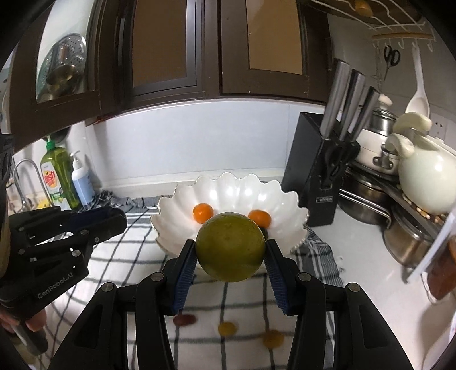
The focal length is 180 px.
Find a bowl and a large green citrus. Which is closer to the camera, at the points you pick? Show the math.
Bowl: pixel (176, 213), depth: about 35.9 cm
Large green citrus: pixel (230, 247), depth: about 9.5 cm
Compare the depths: 9.5 < 35.9
Answer: large green citrus
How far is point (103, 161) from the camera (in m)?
0.426
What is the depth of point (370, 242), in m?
0.295
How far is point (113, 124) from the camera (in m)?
0.377
